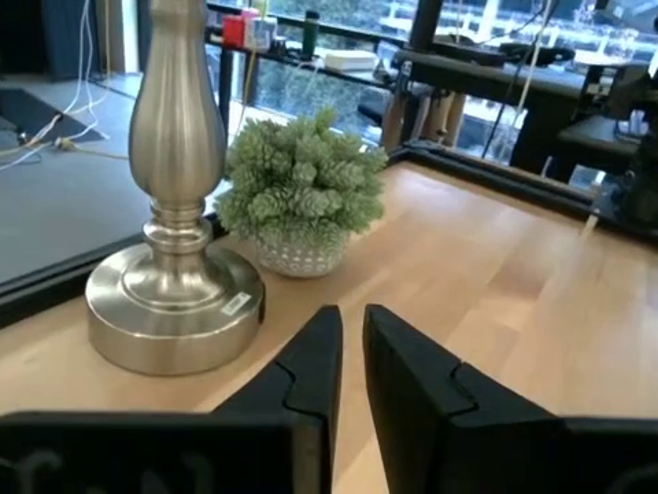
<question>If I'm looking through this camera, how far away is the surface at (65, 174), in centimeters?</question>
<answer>Its depth is about 261.5 centimeters.</answer>
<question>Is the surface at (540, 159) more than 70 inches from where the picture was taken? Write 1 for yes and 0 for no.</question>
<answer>0</answer>
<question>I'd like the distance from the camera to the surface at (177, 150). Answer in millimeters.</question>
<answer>Estimated at 259 millimeters.</answer>
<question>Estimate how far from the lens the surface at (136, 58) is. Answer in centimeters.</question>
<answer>It's roughly 451.0 centimeters from the lens.</answer>
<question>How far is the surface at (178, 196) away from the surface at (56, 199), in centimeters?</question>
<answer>About 251.3 centimeters.</answer>
